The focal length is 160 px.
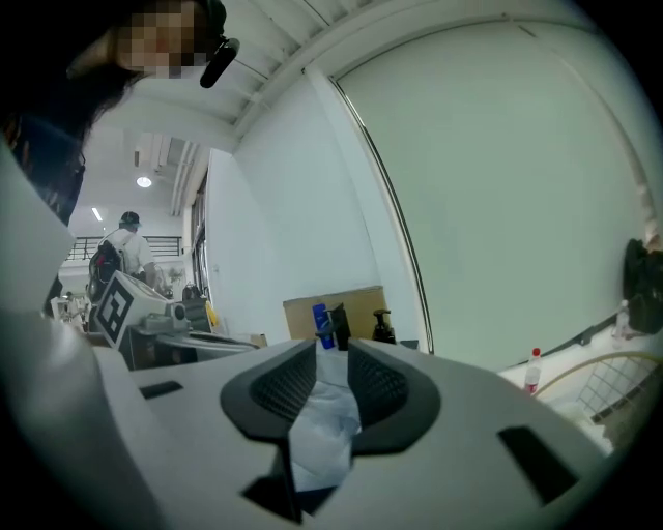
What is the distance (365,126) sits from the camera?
28.06 inches

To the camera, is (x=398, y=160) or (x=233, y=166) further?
(x=233, y=166)

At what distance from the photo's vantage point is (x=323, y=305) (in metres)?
0.597

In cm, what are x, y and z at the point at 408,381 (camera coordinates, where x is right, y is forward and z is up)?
(3.5, 5.6, -5.4)

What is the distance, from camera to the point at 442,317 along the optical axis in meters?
0.554

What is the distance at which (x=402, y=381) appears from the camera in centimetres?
6.0

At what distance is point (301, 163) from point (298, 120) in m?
0.370

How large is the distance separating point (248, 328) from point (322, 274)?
1.036 metres

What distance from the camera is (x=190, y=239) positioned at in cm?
424.8

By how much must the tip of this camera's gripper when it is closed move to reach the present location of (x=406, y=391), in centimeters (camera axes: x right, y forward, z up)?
(4.1, -5.3, -0.5)

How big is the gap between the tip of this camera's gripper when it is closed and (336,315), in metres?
0.451

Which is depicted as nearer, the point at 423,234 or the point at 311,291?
the point at 423,234

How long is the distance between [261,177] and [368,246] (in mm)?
986

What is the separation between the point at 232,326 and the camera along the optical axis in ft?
4.960

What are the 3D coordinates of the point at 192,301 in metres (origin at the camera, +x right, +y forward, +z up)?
(-1.189, 1.053, -0.335)

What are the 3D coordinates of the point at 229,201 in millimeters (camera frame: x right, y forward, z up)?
(-1077, 1420, 650)

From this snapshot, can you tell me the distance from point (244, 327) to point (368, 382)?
1.564 m

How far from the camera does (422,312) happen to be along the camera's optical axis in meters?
0.585

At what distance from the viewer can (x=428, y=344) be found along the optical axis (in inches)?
21.84

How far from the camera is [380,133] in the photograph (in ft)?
2.192

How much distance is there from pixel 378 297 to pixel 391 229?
24.5 cm

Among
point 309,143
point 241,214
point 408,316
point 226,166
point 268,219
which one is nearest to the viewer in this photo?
point 408,316

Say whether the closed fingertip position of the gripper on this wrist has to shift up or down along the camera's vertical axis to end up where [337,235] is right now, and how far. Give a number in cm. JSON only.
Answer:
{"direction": "up", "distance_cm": 17.2}

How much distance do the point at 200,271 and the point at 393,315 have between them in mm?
4817

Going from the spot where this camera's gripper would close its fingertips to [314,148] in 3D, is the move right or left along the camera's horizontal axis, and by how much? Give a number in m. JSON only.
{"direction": "left", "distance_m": 0.085}

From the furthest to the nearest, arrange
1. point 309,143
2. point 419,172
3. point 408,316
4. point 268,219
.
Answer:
point 268,219, point 309,143, point 419,172, point 408,316

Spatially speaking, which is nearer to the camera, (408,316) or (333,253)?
(408,316)
